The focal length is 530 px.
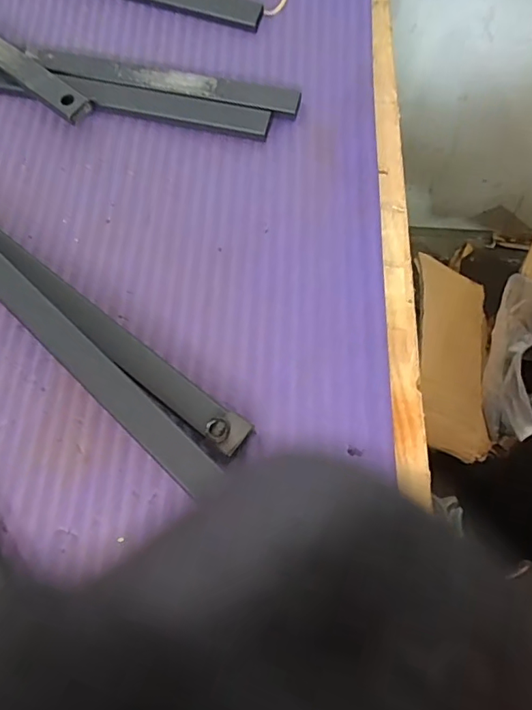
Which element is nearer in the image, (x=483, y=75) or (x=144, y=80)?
(x=144, y=80)

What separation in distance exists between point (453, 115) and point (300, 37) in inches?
16.11

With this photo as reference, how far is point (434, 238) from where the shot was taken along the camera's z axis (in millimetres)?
964

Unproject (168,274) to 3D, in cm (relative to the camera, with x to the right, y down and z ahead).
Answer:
(-6.4, -5.2, 34.4)

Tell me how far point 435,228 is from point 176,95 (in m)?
0.694

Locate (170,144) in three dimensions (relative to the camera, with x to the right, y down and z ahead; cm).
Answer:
(-6.9, -15.3, 38.4)

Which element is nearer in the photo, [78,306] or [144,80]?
[78,306]

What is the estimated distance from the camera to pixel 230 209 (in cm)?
36.0

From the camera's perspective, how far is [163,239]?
1.165ft

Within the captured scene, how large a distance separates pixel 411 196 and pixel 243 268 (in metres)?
0.648

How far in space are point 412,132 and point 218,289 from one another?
57.6cm

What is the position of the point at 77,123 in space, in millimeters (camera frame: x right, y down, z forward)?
(-138, -169, 386)

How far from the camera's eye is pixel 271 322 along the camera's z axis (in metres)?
0.326

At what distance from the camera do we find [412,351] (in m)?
0.311

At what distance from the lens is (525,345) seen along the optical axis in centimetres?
60.8

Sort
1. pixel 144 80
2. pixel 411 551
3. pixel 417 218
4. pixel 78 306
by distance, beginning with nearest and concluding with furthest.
1. pixel 411 551
2. pixel 78 306
3. pixel 144 80
4. pixel 417 218

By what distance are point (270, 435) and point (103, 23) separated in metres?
0.366

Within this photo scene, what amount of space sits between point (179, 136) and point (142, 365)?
0.187 metres

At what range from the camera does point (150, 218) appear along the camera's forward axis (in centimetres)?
36.1

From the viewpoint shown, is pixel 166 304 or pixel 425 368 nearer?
pixel 166 304

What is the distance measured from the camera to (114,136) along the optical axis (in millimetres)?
387

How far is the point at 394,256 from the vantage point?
1.112 feet

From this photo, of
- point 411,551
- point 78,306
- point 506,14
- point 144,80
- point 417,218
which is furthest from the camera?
point 417,218
